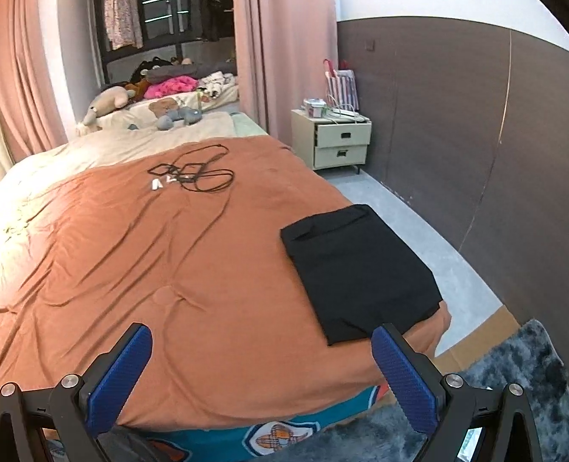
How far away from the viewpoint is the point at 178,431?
1.093ft

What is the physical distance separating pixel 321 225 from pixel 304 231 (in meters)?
0.042

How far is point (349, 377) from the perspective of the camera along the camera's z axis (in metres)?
0.363

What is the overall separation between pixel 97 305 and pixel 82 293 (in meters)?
0.065

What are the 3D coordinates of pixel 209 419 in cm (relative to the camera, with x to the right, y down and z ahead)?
(-10.7, 27.6, 31.6)

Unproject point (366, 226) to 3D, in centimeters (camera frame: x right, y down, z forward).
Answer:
(17.6, -1.1, 56.3)

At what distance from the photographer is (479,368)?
69.3 centimetres

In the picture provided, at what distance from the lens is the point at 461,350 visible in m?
0.774

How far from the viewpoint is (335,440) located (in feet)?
1.906

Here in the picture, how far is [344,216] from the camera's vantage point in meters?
0.578

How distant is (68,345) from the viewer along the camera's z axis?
1.155ft

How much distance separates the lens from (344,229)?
0.554 m

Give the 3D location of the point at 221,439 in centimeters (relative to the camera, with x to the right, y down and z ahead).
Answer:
(-10.1, 35.2, 34.9)

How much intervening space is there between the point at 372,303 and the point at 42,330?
0.665m

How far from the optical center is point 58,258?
0.534 m

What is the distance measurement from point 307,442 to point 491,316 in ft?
2.961

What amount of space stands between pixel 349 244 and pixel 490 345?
82.9cm
